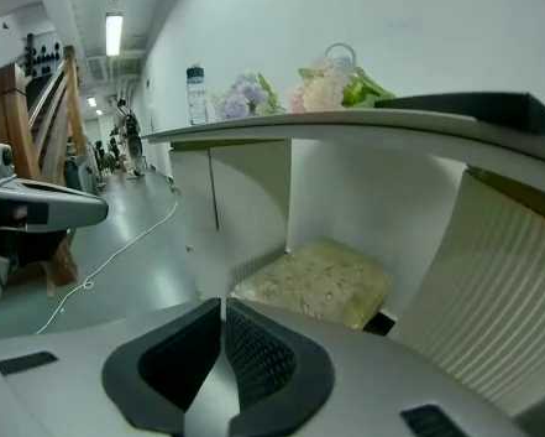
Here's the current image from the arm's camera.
Tell me the distance between the camera and point (184, 63). Tell me briefly.
Answer:
1245 millimetres or so.
Tell me the distance between the camera and point (150, 52). Tell me briefly.
Answer:
1853 millimetres or so.
Tell me the distance between the camera and point (104, 124). Tell me briefly.
Answer:
3154 millimetres or so.
Tell me the distance between the camera and point (87, 324). Tell me briefly.
Answer:
564 millimetres or so.
Tell me the distance between the camera and point (245, 51). Tell me briefly.
Answer:
775 millimetres or so.
Tell me the distance between the camera and point (219, 220). Tell me briefly.
Answer:
498 millimetres or so.
